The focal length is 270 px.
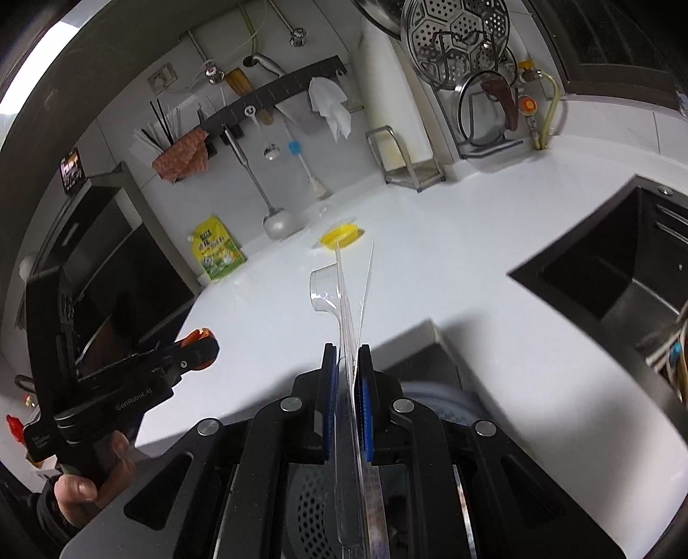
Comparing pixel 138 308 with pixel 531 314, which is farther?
pixel 138 308

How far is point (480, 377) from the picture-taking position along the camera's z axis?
17.3 cm

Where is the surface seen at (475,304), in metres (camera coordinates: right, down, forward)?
(0.124, 0.011, 0.231)

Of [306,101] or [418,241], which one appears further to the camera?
[306,101]

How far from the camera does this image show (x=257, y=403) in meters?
0.26

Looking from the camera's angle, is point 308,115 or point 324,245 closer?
point 324,245

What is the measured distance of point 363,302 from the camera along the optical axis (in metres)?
0.32

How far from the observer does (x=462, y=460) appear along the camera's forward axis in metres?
0.06

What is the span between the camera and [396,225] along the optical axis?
45.6 centimetres

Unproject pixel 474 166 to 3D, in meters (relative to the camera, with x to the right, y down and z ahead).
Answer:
(0.292, -0.286, 0.497)

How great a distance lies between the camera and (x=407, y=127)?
45.1 centimetres

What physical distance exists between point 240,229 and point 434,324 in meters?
0.67

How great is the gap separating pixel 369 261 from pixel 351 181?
17.26 inches

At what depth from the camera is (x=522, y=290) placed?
213mm

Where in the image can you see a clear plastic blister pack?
[351, 301]

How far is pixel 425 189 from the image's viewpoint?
0.55 meters

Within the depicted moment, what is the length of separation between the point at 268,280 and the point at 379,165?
1.530 ft

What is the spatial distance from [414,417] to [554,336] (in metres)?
0.17

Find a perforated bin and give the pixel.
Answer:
(314, 508)
